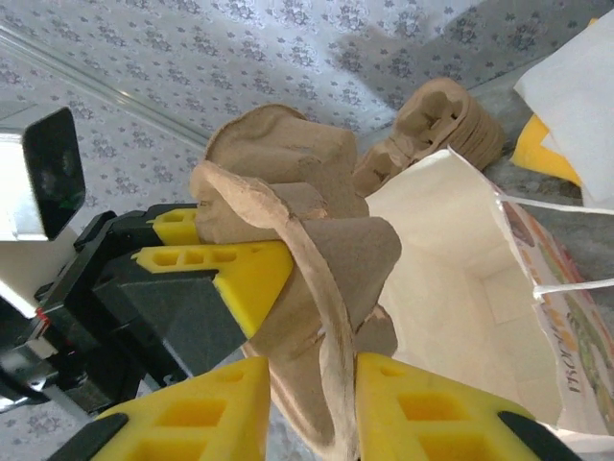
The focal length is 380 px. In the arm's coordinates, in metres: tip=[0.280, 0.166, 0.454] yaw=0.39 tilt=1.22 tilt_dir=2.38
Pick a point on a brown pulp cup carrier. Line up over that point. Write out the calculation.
Brown pulp cup carrier: pixel (324, 300)
Where the gripper would land: (566, 423)
Gap right in the image ≈ 0.006 m, ignoring height (the point only appears left of the landing spot because of the viewpoint)
Gap up in the image ≈ 0.017 m
Image right, in the arm's axes = (cos(yaw), sin(yaw)) = (cos(0.39), sin(0.39)) = (0.925, 0.380)
Image up, in the arm's axes = (-sin(yaw), cos(yaw)) = (-0.380, 0.925)
Move = gap right * image right + gap up * image up = 0.006 * (0.925, 0.380) + 0.017 * (-0.380, 0.925) = (-0.001, 0.018) m
Target = tip + move = (0.280, 0.166) + (-0.001, 0.018) = (0.279, 0.184) m
Distance to move = sqrt((-0.001)^2 + 0.018^2) = 0.018 m
Lined up already (within 0.02 m)? 0.018 < 0.02, so yes
